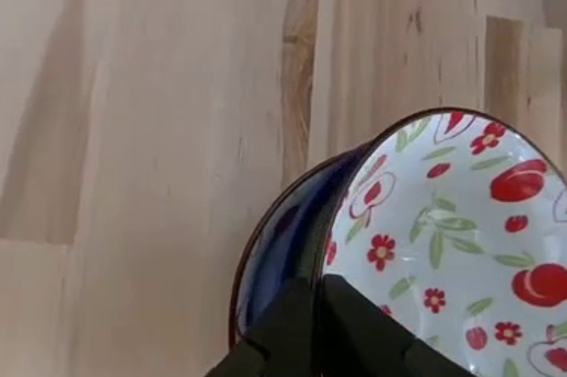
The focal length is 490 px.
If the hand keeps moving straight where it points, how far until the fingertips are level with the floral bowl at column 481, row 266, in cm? 4.5 cm
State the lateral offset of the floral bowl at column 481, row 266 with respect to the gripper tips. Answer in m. 0.057 m right
